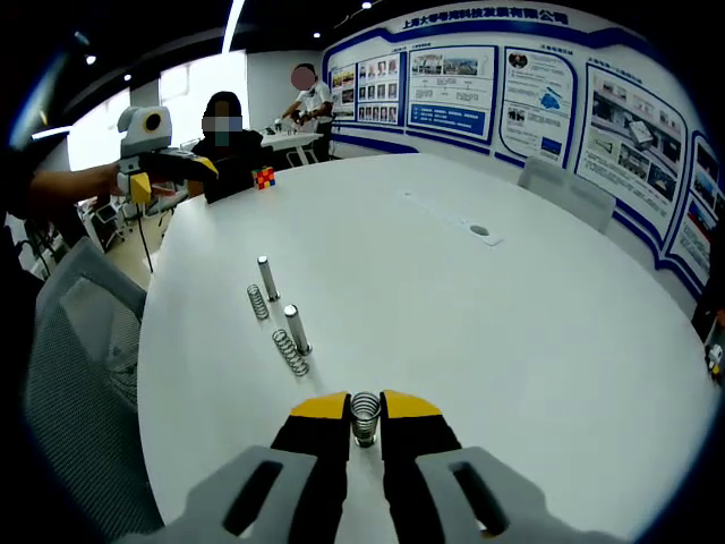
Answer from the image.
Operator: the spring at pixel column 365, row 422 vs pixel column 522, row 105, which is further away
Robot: Pixel column 522, row 105 is further.
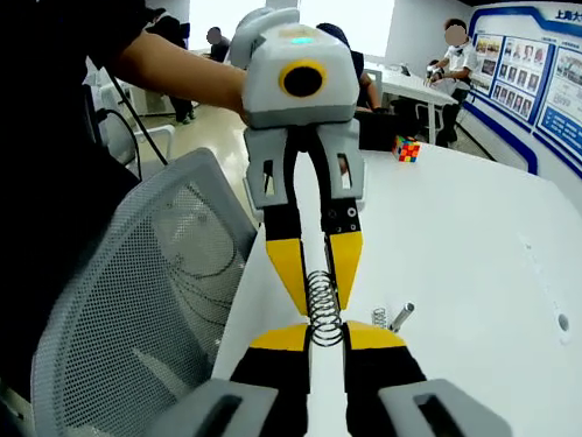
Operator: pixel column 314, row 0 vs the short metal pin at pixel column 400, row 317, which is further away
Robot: Pixel column 314, row 0 is further.
